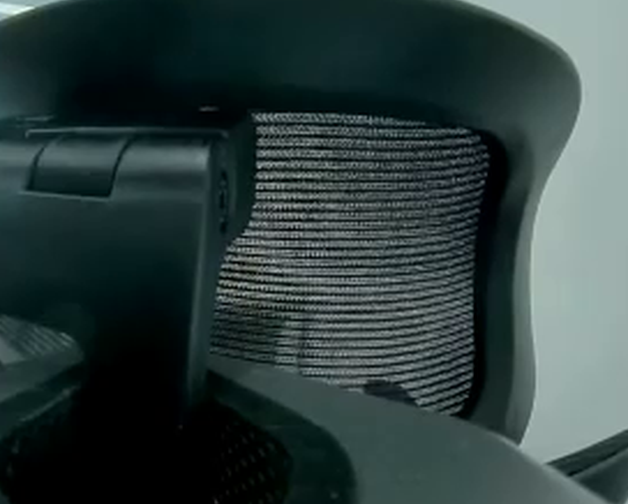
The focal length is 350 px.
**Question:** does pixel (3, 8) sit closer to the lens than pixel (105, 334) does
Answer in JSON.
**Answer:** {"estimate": false}

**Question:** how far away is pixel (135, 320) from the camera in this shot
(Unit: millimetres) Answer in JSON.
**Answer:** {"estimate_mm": 65}

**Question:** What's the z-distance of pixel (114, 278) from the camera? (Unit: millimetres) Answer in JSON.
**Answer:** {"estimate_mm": 64}

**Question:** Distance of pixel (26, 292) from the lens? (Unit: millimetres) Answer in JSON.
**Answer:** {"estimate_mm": 59}

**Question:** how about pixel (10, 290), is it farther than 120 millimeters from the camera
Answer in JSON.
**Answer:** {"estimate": false}

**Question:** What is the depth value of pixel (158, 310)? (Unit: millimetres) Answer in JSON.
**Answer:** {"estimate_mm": 66}

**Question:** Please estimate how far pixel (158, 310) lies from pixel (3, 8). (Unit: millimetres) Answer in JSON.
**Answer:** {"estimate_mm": 1789}

